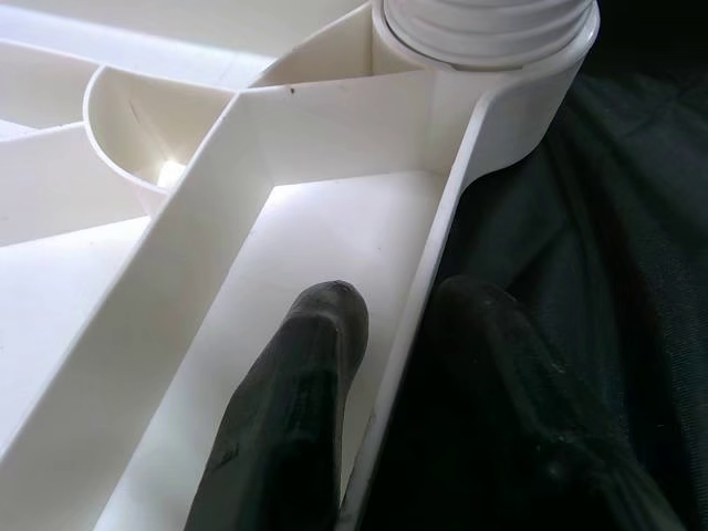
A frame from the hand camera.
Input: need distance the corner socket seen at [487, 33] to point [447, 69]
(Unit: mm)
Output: 11 mm or so.
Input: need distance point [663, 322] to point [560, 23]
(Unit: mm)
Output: 64 mm or so.
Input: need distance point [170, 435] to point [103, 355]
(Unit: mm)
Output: 29 mm or so.
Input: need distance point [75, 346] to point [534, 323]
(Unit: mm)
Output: 84 mm or so.
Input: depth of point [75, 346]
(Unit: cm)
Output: Looks like 8.3 cm.
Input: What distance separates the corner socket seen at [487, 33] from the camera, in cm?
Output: Roughly 9.3 cm.
